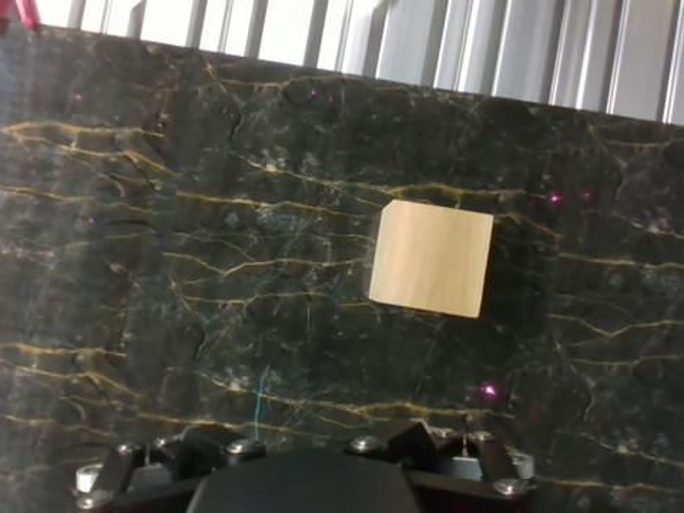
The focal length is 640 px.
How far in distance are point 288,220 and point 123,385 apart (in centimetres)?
15.3

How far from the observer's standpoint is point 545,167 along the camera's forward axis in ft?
1.434

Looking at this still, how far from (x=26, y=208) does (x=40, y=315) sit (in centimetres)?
7.1

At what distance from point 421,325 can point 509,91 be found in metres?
0.168

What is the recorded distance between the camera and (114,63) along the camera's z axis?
1.388 feet

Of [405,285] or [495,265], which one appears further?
[495,265]

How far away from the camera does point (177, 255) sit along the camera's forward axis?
42.1 centimetres

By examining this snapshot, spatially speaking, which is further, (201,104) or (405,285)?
(201,104)

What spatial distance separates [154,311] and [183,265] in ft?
0.115

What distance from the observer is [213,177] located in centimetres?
42.4

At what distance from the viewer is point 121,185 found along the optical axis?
421 millimetres

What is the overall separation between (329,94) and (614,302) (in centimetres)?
23.5

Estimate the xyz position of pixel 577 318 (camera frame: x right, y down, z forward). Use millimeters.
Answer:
(156, 41, 436)

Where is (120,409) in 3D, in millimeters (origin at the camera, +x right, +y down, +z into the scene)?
(-144, 100, 416)

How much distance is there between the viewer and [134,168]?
42.1 centimetres

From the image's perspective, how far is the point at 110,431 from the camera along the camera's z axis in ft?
1.362

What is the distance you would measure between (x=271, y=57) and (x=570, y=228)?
231 millimetres

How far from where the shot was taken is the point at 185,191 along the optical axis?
423 millimetres

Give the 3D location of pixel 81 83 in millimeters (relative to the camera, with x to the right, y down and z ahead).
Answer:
(-173, -115, 421)

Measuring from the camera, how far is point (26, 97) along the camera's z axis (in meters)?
0.419
